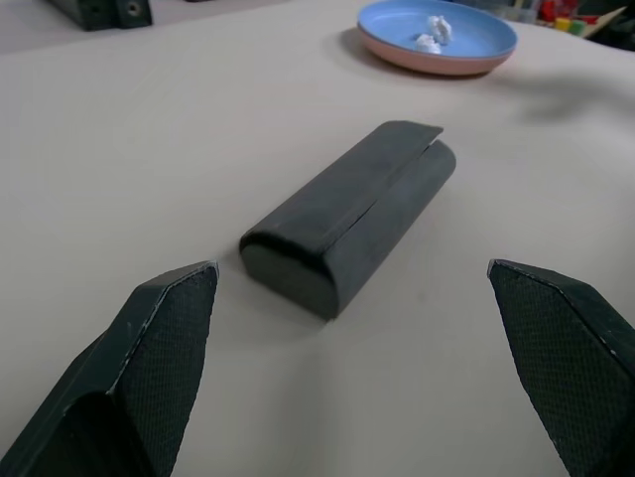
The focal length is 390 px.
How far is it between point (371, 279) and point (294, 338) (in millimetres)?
54

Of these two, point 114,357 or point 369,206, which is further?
point 369,206

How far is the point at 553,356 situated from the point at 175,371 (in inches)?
2.81

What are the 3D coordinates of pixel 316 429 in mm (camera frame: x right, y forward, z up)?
(-1, 143, -69)

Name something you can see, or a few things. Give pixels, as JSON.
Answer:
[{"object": "salmon pink plate", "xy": [437, 68]}]

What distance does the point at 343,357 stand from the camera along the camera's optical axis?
0.169 metres

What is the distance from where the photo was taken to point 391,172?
0.227 meters

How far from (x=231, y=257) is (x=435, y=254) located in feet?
0.370

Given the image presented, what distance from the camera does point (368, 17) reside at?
499mm

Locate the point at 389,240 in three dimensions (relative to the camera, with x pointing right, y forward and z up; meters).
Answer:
(0.037, 0.206, 0.000)

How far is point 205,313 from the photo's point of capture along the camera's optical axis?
9.3 centimetres

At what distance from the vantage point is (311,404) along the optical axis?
0.494 feet

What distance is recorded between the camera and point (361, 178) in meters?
0.218

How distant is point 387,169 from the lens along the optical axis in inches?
8.96

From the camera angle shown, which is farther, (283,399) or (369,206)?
(369,206)

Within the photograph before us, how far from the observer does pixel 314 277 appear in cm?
17.5

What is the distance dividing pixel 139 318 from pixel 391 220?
160mm

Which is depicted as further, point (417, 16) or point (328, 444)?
point (417, 16)
